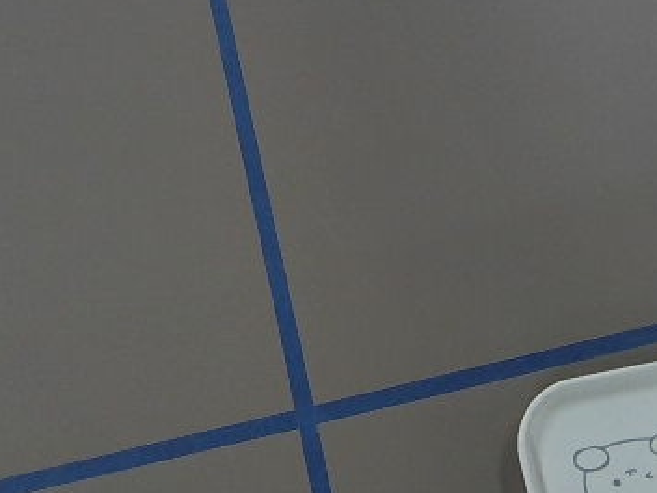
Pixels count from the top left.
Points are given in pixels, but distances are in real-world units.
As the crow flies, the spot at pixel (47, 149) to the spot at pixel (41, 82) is 1.7 in.
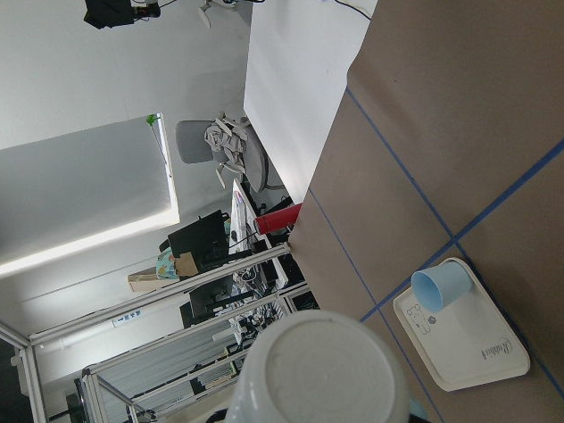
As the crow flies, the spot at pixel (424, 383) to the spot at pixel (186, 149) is 100.5 in.
